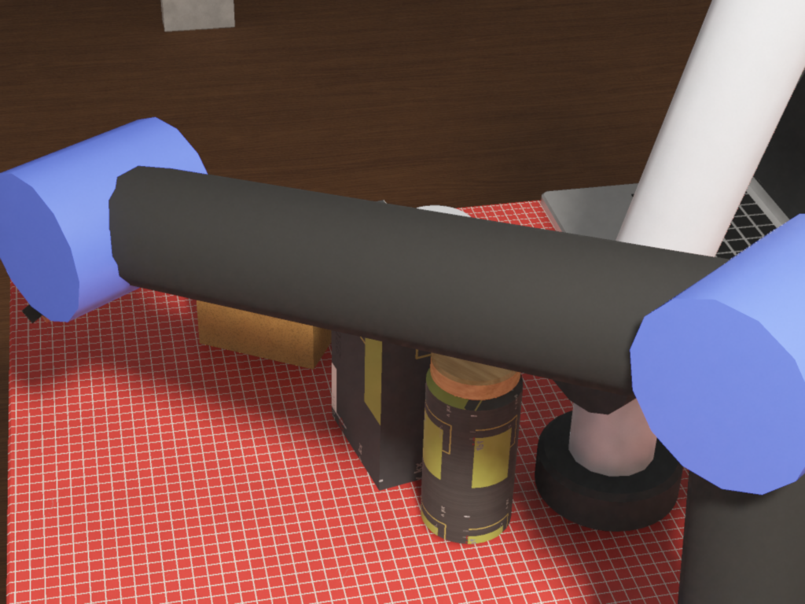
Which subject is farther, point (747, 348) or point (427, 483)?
point (427, 483)

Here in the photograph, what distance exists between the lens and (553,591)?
0.91m

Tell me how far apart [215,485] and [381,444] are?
4.93 inches

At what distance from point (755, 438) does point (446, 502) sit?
39.8 cm

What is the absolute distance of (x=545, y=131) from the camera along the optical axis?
11.098ft

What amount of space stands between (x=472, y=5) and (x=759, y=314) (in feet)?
11.79

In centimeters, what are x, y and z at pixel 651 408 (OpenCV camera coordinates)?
(10.4, 4.4, 58.2)

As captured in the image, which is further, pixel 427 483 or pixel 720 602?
pixel 427 483

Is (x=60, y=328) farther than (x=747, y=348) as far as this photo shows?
Yes

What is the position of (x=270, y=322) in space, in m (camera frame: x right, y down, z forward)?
(-0.103, 0.016, 1.089)

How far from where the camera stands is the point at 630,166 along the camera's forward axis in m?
3.25

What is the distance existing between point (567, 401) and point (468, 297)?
1.557 feet

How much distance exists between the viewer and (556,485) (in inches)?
37.68

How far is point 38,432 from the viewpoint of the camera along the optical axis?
3.382ft

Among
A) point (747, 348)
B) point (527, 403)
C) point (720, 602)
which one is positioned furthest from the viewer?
point (527, 403)

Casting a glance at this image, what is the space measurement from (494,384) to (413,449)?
0.436 feet

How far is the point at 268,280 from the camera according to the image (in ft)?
2.23

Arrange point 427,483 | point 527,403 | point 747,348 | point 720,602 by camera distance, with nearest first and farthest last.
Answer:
point 747,348
point 720,602
point 427,483
point 527,403

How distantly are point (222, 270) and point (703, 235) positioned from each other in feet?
0.97

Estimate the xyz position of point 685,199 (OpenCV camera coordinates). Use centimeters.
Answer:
(16.3, -5.9, 80.3)

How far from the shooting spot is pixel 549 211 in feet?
4.25

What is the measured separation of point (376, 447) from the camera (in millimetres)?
970

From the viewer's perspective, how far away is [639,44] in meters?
3.82
